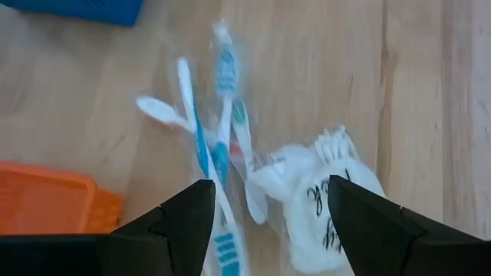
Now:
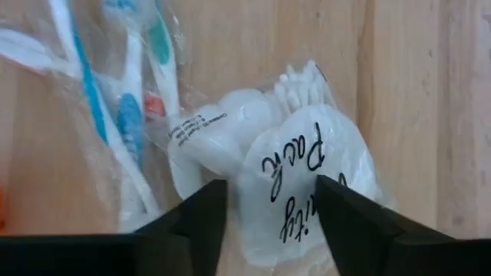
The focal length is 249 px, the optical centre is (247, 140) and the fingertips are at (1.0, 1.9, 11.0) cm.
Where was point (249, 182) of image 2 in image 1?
[298, 204]
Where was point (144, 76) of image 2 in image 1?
[231, 130]
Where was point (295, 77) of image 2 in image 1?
[329, 137]
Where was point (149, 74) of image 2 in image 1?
[232, 130]
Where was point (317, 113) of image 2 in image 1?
[345, 163]
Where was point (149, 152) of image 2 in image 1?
[232, 181]
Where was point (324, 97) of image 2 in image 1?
[351, 154]
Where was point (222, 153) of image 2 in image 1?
[279, 185]
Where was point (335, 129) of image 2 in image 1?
[360, 175]
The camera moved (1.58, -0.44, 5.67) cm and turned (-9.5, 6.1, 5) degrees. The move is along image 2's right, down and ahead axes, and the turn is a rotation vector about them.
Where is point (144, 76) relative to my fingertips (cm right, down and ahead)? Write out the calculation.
In image 1: (231, 130)
Lens distortion: small
Without the rotation = (231, 130) rotated by (9.5, -6.1, -5) degrees = (201, 90)
Shift in x = 201 - 144 = 57 px
Pixels from centre = 201 - 247 = -46 px
Depth = (focal length * move right - pixels from centre * move ahead) / shift = (249 * 1.58 - (-46) * 5.67) / 57 = (393.42 - (-260.82)) / 57 = 654.24 / 57 = 11.5 cm
Right of the camera = (x - centre x) * depth / focal length = (144 - 247) * 11.5 / 249 = -4.8 cm
Down from the camera = (y - centre y) * depth / focal length = (76 - 140) * 11.5 / 249 = -3.0 cm
From the fingertips = (right, down, depth) - fingertips = (-4.8, -3.0, 11.5) - (1.0, 1.9, 11.0) = (-5.8, -4.9, 0.5) cm
Between the fingers? no
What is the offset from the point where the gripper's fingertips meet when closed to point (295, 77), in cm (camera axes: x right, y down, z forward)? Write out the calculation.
In image 1: (329, 137)
Lens distortion: small
Without the rotation = (329, 137) rotated by (9.5, -6.1, -5) degrees = (299, 90)
Shift in y = 90 - 77 = 13 px
Pixels from centre = 90 - 140 = -50 px
Depth = (focal length * move down - pixels from centre * move ahead) / shift = (249 * (-0.44) - (-50) * 5.67) / 13 = (-109.56 - (-283.5)) / 13 = 173.94 / 13 = 13.4 cm
Right of the camera = (x - centre x) * depth / focal length = (295 - 247) * 13.4 / 249 = 2.6 cm
Down from the camera = (y - centre y) * depth / focal length = (77 - 140) * 13.4 / 249 = -3.4 cm
From the fingertips = (right, down, depth) - fingertips = (2.6, -3.4, 13.4) - (1.0, 1.9, 11.0) = (1.6, -5.3, 2.4) cm
Between the fingers? no
